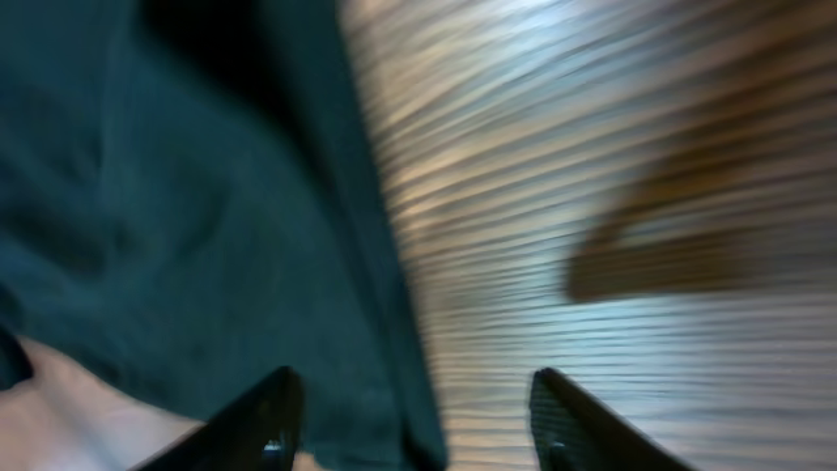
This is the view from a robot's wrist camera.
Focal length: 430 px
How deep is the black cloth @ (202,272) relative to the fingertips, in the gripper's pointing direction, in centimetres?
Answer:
It's 7.9 centimetres.
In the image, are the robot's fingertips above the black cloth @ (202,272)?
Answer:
No.
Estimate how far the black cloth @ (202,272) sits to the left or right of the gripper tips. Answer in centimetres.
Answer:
Probably 8.8 centimetres to the left.
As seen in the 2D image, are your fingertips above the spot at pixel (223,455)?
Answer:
Yes.
